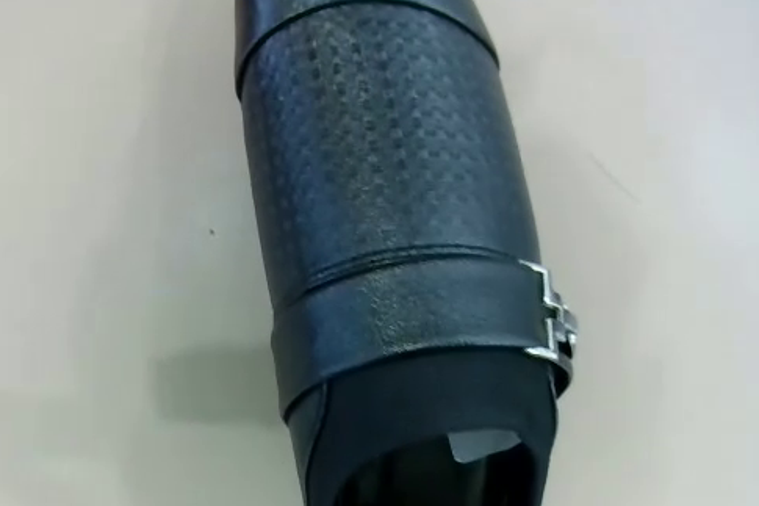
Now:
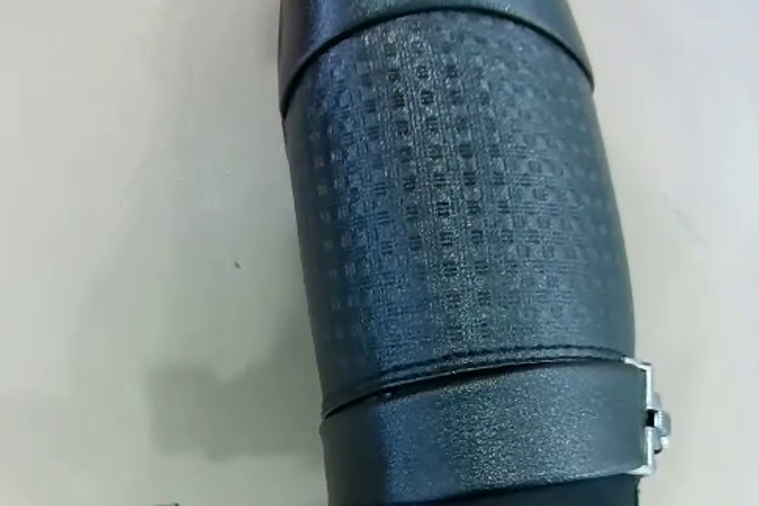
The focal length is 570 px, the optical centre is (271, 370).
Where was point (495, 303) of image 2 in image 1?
[394, 214]
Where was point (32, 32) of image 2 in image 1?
[40, 46]
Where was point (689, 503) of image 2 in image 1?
[659, 459]
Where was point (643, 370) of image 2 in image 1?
[540, 272]
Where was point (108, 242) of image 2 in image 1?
[104, 217]
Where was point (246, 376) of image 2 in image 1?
[224, 333]
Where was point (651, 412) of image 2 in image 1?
[553, 309]
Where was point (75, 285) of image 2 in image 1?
[77, 256]
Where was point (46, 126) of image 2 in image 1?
[52, 122]
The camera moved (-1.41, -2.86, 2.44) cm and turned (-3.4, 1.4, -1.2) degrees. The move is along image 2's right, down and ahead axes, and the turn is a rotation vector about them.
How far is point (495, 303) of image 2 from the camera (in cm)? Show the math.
In image 1: (394, 214)
Lens distortion: too large to triangulate
Estimated depth ~ 9.3 cm
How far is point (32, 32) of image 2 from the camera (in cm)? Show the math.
In image 1: (40, 46)
Lens distortion: too large to triangulate
Estimated depth ~ 13.6 cm
